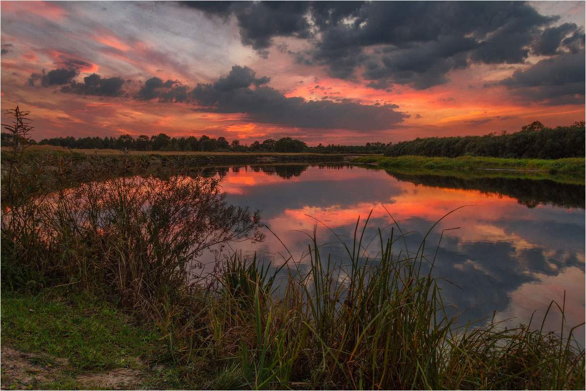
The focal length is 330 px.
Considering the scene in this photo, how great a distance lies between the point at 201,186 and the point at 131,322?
241 cm

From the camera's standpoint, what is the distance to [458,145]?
61656 millimetres

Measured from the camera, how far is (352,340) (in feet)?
10.3

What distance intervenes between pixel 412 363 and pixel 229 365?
1.68m

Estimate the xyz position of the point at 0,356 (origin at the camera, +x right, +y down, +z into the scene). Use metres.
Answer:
(-2.65, 1.46, 3.02)

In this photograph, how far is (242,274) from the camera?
15.4 ft

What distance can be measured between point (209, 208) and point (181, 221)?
483mm

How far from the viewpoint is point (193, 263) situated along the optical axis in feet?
24.2

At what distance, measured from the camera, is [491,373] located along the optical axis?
10.9ft

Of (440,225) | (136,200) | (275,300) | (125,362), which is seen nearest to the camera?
(125,362)

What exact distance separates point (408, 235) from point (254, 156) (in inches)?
2687

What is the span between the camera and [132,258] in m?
4.64

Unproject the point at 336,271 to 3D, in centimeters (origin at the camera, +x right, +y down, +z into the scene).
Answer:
(93, 164, 714)

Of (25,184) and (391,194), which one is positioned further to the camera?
(391,194)

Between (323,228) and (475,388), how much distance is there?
30.8 ft

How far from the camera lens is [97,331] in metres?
3.61

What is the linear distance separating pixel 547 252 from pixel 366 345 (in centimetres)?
955

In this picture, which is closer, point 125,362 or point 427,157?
point 125,362

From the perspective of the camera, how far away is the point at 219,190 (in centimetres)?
590

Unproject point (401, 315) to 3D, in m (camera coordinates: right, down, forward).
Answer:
(0.92, 1.01, 2.82)

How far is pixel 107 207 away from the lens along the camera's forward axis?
5.16 meters

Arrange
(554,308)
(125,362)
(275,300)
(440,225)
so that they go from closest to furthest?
(125,362)
(275,300)
(554,308)
(440,225)

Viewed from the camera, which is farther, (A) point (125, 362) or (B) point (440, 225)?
(B) point (440, 225)
